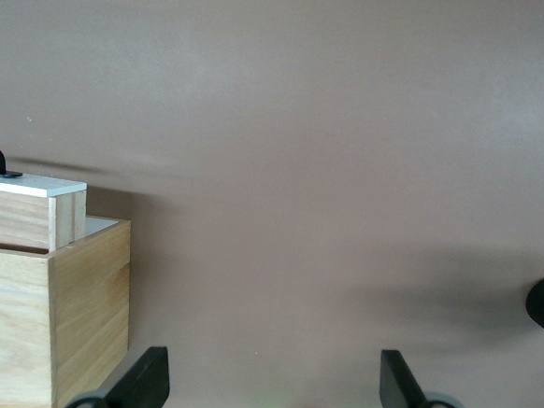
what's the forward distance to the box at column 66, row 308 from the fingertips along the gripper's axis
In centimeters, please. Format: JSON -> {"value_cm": 28.5}
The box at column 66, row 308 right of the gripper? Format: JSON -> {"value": false}
